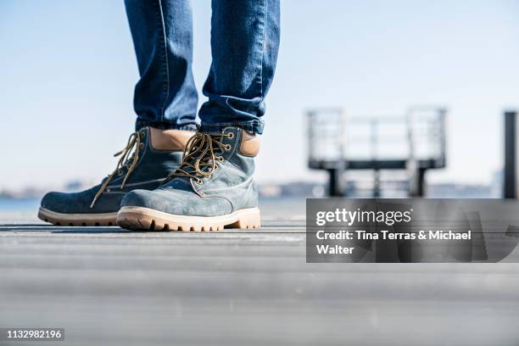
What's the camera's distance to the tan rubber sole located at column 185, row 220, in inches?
I'd say 50.6 inches.

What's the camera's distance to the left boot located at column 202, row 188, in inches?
I'd say 52.7 inches.

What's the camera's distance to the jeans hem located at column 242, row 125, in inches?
I'd say 54.2 inches.

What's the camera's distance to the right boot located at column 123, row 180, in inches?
I'd say 58.0 inches.

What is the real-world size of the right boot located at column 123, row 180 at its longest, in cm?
close to 30.6 centimetres

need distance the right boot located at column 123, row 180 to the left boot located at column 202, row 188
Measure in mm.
roughly 206 millimetres

